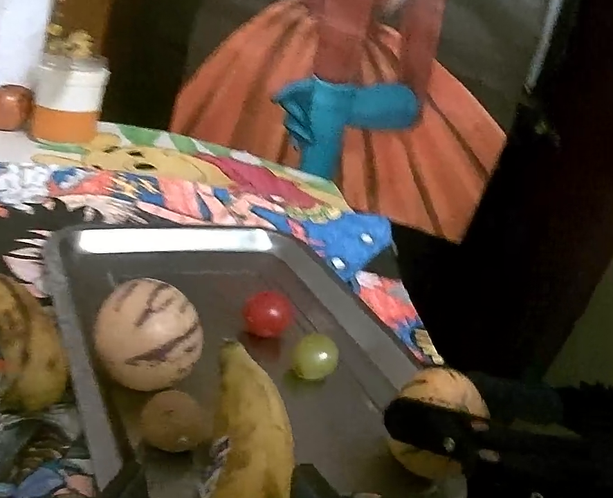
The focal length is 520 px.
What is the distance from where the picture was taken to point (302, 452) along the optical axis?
234mm

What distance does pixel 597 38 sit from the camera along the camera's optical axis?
84.0 centimetres

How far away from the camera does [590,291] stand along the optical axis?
0.80 meters

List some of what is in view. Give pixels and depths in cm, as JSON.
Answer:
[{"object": "brown fruit", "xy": [176, 422], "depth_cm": 19.8}, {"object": "green grape", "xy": [315, 357], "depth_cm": 28.2}, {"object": "red tomato", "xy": [267, 315], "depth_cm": 30.0}, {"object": "banana", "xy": [248, 481], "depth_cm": 16.6}, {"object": "striped melon", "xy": [148, 333], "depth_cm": 21.5}, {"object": "metal tray", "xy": [172, 238], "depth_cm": 38.1}]

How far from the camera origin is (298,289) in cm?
38.0

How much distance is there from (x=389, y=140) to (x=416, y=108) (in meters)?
0.08

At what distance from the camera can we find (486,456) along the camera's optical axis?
0.487ft

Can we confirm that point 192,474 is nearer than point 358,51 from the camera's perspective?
Yes

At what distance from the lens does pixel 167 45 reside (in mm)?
813

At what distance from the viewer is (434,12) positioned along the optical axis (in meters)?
0.83

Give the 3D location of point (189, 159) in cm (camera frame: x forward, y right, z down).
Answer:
(60.9, -13.7, -11.2)

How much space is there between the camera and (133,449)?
0.653ft

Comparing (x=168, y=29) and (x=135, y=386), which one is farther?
(x=168, y=29)

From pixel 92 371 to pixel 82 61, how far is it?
441mm

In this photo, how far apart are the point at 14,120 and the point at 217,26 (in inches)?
15.67

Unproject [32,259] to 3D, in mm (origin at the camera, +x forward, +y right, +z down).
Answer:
(310, -182, 1)

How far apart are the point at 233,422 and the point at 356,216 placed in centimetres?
32.1

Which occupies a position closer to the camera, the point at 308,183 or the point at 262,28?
the point at 308,183
